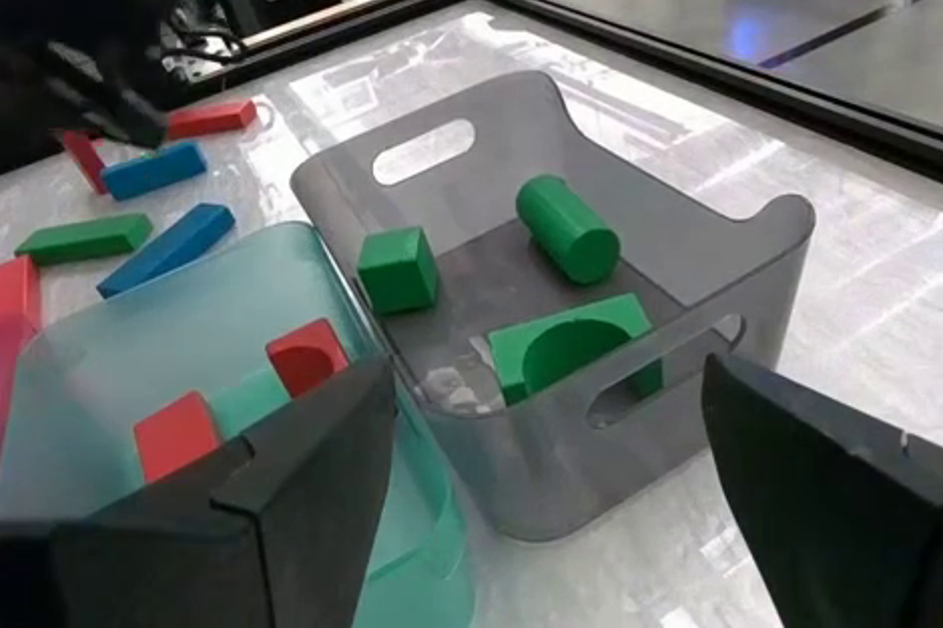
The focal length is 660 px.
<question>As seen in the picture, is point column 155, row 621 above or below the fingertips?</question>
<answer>Point column 155, row 621 appears below the fingertips in the picture.</answer>
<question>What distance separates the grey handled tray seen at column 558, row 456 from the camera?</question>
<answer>Close to 19.1 cm.</answer>
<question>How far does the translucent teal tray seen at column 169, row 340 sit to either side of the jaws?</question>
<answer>Just about 15.6 cm to the left.</answer>
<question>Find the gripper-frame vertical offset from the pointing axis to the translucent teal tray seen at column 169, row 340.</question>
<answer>Move the gripper 7.8 cm down.</answer>
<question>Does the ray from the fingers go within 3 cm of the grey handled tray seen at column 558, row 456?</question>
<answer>No.</answer>
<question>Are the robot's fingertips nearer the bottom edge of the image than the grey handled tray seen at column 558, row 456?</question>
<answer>No.</answer>
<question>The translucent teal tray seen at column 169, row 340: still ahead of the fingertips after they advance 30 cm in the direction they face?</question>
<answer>No.</answer>
